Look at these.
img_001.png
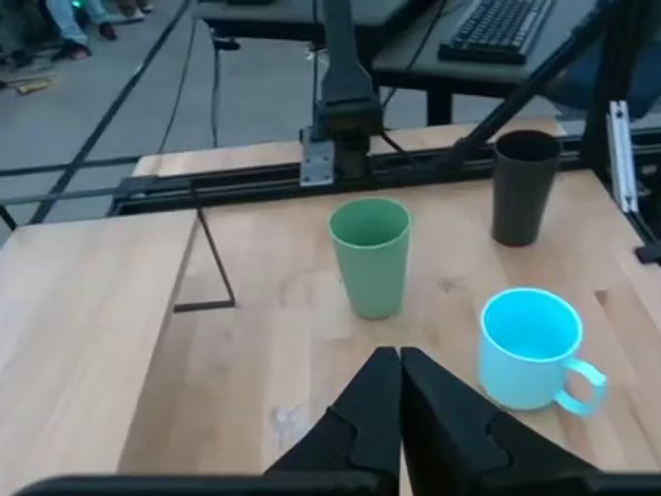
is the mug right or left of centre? right
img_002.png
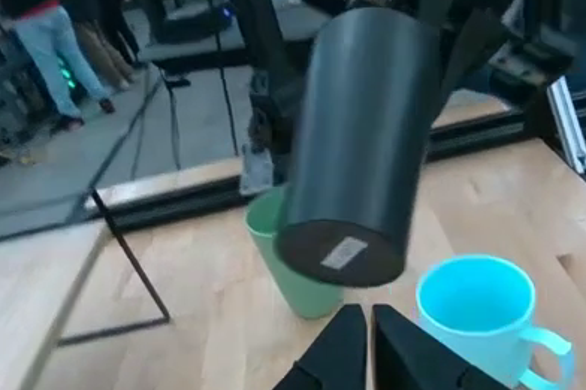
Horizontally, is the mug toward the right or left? right
